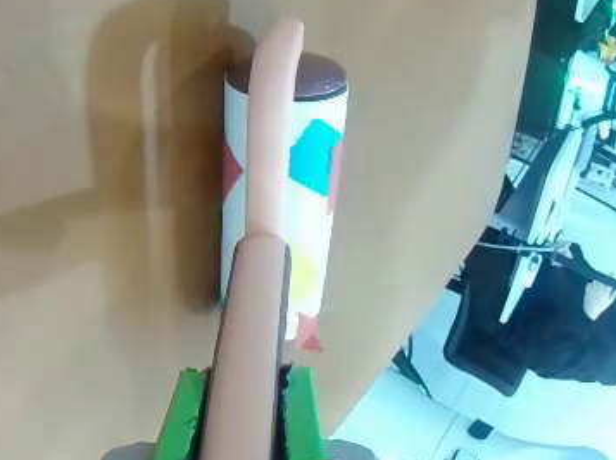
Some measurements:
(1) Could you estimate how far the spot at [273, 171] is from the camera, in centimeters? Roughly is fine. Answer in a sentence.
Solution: In this image, the depth of the spot at [273, 171] is roughly 18 cm.
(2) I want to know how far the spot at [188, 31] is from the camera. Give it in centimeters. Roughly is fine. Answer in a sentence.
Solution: The camera is separated from the spot at [188, 31] by 18 cm.
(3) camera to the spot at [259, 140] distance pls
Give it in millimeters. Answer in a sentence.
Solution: The spot at [259, 140] is at a depth of 177 mm.
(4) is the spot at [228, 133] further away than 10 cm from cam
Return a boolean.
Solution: True
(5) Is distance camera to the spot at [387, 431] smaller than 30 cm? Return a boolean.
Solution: False
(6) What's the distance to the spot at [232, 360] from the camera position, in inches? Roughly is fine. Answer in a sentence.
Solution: The range from the camera to the spot at [232, 360] is 6 in.
